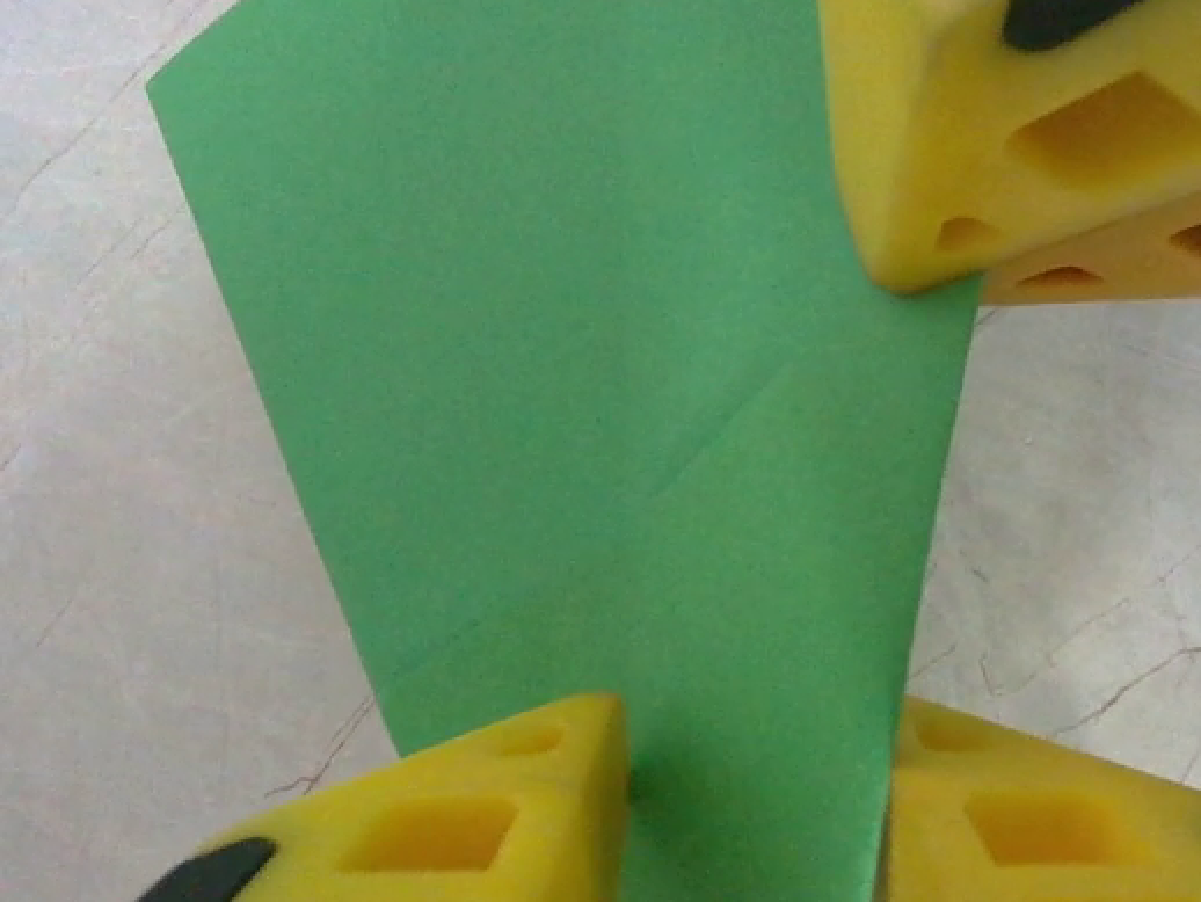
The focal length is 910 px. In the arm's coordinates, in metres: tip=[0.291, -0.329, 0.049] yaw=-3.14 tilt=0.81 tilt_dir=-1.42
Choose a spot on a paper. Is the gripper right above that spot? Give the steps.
Paper: pixel (580, 258)
Where the gripper would land: (736, 744)
Gap right in the image: about -0.018 m
Gap up in the image: about 0.055 m
Image right, in the arm's axes = (cos(yaw), sin(yaw)) = (cos(-3.14), sin(-3.14)) = (-1.000, -0.002)
Image up, in the arm's axes = (-sin(yaw), cos(yaw)) = (0.002, -1.000)
Move = gap right * image right + gap up * image up = -0.018 * (-1.000, -0.002) + 0.055 * (0.002, -1.000) = (0.018, -0.055) m
Goal = tip + move = (0.291, -0.329) + (0.018, -0.055) = (0.309, -0.384) m
Distance to move = sqrt(0.018^2 + (-0.055)^2) = 0.058 m
Lined up (within 0.02 m)? 0.058 >= 0.02, so no
